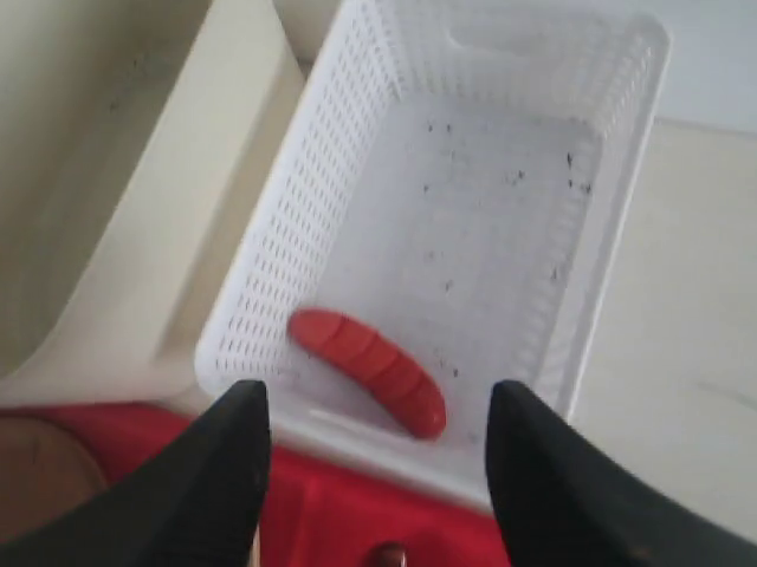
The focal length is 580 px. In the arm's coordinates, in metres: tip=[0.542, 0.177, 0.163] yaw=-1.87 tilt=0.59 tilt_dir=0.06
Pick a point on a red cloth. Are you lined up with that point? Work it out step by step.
Red cloth: at (327, 513)
Spot straight below the gripper: (452, 397)
Error right in the image ≈ -0.060 m
Error up in the image ≈ -0.055 m
Image right, in the arm's axes = (cos(yaw), sin(yaw)) = (cos(-1.87), sin(-1.87)) = (-0.295, -0.956)
Image up, in the arm's axes = (-sin(yaw), cos(yaw)) = (0.956, -0.295)
Move = error right × image right + error up × image up = -0.060 × (-0.295, -0.956) + (-0.055) × (0.956, -0.295) = (-0.035, 0.074) m
New position = tip + move = (0.542, 0.177) + (-0.035, 0.074) = (0.507, 0.251) m
Distance to move = √((-0.035)² + 0.074²) = 0.082 m
Lined up (within 0.02 m)? 0.082 ≥ 0.02, so no
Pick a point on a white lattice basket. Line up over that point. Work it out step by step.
White lattice basket: at (442, 203)
Spot straight below the gripper: (452, 397)
Error right in the image ≈ -0.005 m
Error up in the image ≈ 0.104 m
Image right, in the arm's axes = (cos(yaw), sin(yaw)) = (cos(-1.87), sin(-1.87)) = (-0.295, -0.956)
Image up, in the arm's axes = (-sin(yaw), cos(yaw)) = (0.956, -0.295)
Move = error right × image right + error up × image up = -0.005 × (-0.295, -0.956) + 0.104 × (0.956, -0.295) = (0.101, -0.026) m
New position = tip + move = (0.542, 0.177) + (0.101, -0.026) = (0.643, 0.151) m
Distance to move = √(0.101² + (-0.026)²) = 0.104 m
Already lined up (within 0.02 m)? 0.104 ≥ 0.02, so no
